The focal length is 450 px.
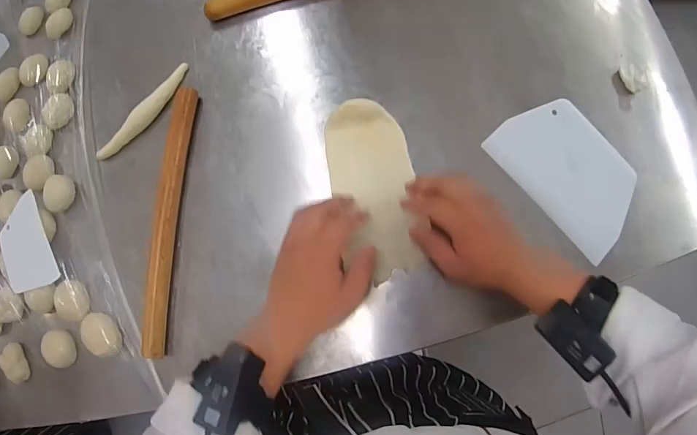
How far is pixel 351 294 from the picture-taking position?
38.2cm

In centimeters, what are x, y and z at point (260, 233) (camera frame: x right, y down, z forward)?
(-9.3, 1.6, 47.4)

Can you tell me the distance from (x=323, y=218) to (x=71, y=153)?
1.190 feet

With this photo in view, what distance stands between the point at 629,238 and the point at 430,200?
0.267 meters

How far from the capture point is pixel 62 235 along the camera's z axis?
487mm

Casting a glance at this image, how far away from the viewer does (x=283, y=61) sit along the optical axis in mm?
516

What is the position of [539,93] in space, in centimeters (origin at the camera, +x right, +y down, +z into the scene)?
(22.5, -15.1, 48.9)

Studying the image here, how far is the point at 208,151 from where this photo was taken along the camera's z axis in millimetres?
503

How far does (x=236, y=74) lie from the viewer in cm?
51.3

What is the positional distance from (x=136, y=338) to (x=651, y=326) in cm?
51.7

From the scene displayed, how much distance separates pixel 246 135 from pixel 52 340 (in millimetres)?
347

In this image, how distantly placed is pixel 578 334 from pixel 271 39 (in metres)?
0.467

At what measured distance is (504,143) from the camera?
47.7 cm

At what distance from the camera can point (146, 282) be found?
46.1cm

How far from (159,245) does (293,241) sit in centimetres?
17.7

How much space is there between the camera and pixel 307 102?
1.654ft

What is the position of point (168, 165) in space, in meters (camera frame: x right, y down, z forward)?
(-0.204, -0.060, 0.478)

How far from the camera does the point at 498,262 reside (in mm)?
368
